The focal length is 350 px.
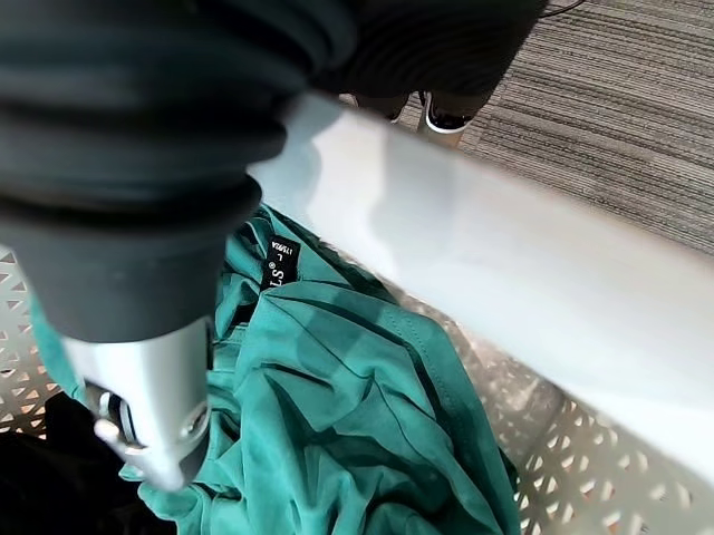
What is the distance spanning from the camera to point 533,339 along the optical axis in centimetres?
8.2

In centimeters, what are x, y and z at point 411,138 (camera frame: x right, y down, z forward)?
(1.5, -3.1, 7.4)

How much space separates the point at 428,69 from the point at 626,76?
0.702 meters

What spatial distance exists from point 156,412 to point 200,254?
37mm

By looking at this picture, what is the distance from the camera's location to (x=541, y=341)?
3.21 inches

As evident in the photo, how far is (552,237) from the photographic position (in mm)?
74

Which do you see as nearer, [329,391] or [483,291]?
[483,291]

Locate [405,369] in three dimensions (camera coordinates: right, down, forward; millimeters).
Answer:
(30, 39, 162)

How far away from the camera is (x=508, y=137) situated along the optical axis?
62.3cm

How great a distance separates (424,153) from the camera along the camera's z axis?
75mm

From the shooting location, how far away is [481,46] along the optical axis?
0.074 m

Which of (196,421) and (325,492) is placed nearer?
(196,421)

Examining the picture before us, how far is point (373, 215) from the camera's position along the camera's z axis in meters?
0.082

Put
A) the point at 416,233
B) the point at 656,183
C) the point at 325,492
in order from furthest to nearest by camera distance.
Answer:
the point at 656,183 > the point at 325,492 > the point at 416,233

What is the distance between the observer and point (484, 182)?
0.245 ft

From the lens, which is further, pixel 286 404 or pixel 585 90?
pixel 585 90

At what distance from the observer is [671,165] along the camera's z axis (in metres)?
0.536

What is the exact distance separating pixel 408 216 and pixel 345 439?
0.121 m

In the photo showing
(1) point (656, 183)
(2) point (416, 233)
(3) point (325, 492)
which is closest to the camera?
(2) point (416, 233)

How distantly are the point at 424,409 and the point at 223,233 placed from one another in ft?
0.434

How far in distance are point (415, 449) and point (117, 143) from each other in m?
0.157

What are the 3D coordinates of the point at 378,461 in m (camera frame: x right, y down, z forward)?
(0.017, 0.079, 0.158)

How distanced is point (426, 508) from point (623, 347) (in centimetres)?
10.5
